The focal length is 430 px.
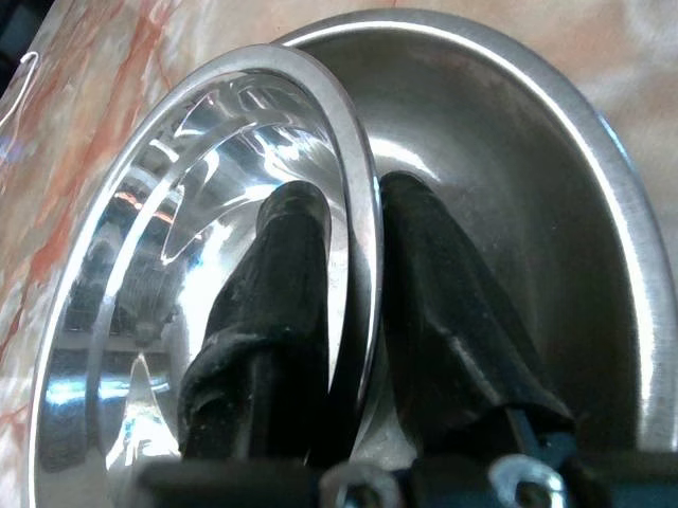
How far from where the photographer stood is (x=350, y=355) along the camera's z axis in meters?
0.065

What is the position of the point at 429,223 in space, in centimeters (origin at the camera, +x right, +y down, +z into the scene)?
(1.5, -0.4, 6.8)

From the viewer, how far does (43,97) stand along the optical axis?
1.797 feet

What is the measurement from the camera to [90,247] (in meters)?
0.165

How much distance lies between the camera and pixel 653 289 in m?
0.070

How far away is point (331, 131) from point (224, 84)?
2.39 inches

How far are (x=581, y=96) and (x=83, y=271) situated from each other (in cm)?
17.2

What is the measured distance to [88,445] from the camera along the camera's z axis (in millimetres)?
149

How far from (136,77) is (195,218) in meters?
0.241

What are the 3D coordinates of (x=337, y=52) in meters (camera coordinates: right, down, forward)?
(0.000, -0.061, 0.134)

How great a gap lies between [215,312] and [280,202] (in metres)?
0.026

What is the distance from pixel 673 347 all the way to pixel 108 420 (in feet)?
0.550

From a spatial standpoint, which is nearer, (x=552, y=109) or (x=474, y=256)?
(x=474, y=256)

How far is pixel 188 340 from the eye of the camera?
160mm

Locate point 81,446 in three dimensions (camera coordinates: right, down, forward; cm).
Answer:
(-8.9, 6.9, 14.8)

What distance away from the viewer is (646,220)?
0.076 metres

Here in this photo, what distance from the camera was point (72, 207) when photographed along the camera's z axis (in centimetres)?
31.7

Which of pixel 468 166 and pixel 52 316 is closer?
pixel 468 166

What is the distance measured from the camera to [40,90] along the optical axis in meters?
0.572

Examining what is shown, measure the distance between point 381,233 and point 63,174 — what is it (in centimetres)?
38.8

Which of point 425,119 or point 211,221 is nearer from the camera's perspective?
point 425,119

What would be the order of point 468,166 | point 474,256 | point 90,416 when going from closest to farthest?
point 474,256
point 468,166
point 90,416

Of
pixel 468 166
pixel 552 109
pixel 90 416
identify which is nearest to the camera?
pixel 552 109
